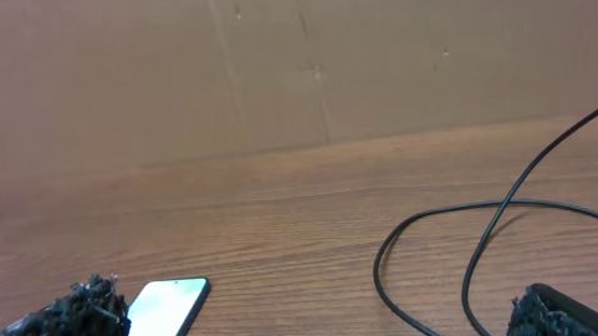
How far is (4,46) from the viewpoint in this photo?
75.7 cm

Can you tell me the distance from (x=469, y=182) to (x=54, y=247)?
557 millimetres

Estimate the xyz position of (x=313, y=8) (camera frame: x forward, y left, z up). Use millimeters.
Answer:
(572, -22, 230)

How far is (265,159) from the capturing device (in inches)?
26.29

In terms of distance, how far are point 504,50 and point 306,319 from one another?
1.425 ft

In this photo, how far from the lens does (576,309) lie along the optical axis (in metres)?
0.074

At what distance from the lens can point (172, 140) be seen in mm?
747

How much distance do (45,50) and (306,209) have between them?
57.9 cm

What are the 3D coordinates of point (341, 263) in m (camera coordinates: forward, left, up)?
(0.394, -0.042, -0.092)

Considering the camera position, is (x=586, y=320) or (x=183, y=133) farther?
(x=183, y=133)

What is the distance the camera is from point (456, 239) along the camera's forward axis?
377 millimetres

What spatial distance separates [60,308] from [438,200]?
41.2cm

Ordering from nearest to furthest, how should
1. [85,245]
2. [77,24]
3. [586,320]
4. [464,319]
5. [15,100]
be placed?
[586,320] → [464,319] → [85,245] → [77,24] → [15,100]

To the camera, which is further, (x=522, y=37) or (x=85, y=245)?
(x=85, y=245)

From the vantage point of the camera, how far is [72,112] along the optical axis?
0.783 meters

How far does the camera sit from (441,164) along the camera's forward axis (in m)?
0.507

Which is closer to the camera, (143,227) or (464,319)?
(464,319)

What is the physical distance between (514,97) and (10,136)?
0.945 meters

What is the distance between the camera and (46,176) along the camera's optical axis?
2.888 ft

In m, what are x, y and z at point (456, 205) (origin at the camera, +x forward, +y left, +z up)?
(0.421, -0.169, -0.040)

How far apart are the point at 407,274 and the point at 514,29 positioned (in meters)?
0.369

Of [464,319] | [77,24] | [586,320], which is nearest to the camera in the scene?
[586,320]

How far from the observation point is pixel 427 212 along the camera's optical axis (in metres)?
0.425
